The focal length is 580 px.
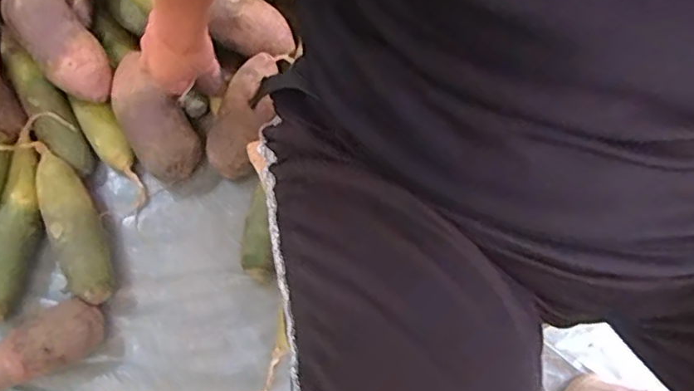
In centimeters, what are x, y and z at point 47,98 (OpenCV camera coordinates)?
(-35.4, -11.5, 65.1)

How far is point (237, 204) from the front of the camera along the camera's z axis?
70.0 cm

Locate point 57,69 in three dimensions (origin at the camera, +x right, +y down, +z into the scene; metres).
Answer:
(-0.333, -0.145, 0.637)

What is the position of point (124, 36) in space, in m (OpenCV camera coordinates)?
(-0.291, -0.207, 0.735)

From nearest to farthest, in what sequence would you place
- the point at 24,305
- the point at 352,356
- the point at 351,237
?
the point at 352,356, the point at 351,237, the point at 24,305

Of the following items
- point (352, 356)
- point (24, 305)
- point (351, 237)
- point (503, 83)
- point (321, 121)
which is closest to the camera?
point (503, 83)

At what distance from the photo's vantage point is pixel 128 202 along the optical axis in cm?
68.6

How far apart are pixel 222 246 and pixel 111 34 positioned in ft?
1.030

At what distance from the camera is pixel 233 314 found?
2.118ft

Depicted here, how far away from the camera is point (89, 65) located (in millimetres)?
648

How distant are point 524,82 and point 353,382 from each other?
151 millimetres

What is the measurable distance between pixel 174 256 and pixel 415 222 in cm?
44.2

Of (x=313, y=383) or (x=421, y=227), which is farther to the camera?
(x=421, y=227)

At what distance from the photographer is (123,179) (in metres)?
0.710

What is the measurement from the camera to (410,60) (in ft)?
0.931

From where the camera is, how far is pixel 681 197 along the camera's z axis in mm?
269

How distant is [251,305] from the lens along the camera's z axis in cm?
65.1

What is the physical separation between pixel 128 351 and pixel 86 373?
0.166 feet

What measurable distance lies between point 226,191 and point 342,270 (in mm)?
432

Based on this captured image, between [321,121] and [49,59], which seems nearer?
[321,121]

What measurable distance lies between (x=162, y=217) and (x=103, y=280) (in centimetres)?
11.7

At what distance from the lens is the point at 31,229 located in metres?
0.636

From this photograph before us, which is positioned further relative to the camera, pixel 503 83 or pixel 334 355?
pixel 334 355
